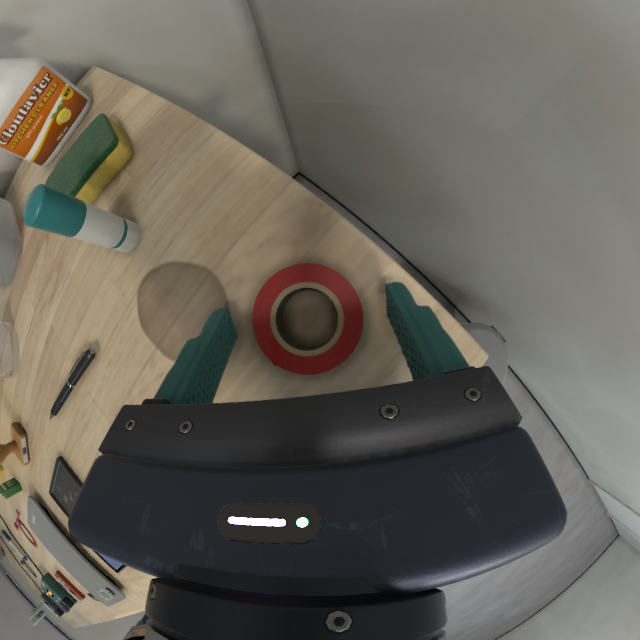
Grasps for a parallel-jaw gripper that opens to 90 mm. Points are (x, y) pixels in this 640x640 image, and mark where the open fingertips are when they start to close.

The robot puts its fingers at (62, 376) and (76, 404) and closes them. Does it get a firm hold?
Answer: Yes

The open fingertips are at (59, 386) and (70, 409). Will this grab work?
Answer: Yes

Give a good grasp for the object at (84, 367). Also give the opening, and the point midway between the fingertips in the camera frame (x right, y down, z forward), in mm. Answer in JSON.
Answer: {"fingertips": [[65, 373], [78, 400]], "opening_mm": 31, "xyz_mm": [-238, 64, 183]}

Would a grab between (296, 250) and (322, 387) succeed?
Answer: Yes

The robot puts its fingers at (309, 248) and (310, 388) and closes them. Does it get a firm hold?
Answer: Yes

